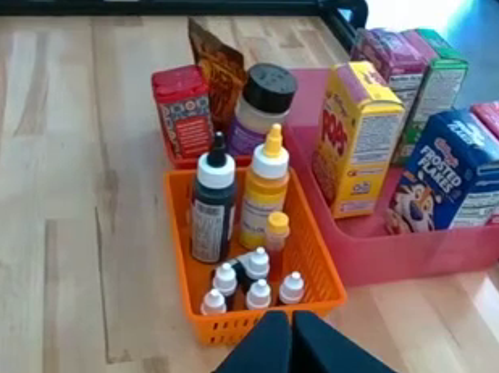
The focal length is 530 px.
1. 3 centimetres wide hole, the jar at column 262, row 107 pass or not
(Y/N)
N
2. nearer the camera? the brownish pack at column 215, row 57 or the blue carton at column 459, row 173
The blue carton
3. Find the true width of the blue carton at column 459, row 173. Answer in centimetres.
About 8.0 centimetres
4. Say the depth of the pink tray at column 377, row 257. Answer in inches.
About 16.6 inches
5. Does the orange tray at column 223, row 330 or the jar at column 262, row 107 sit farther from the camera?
The jar
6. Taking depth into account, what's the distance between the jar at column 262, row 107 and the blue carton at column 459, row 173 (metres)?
About 0.167 metres
